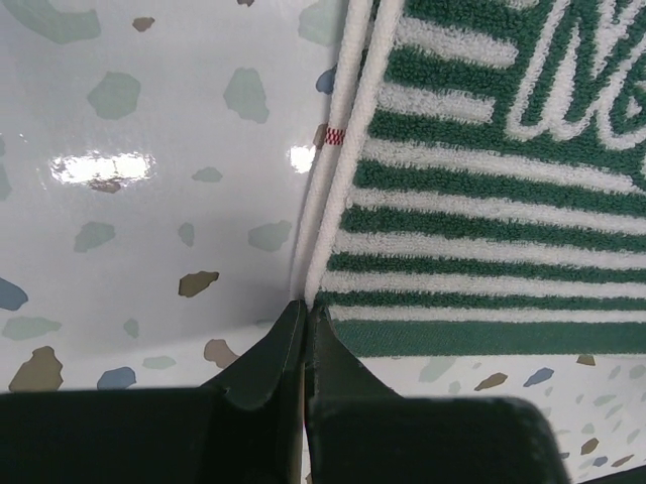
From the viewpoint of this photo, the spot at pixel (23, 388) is 5.6 inches away.
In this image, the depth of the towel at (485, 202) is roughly 5.8 inches.
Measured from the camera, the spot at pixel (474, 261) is 6.4 inches away.
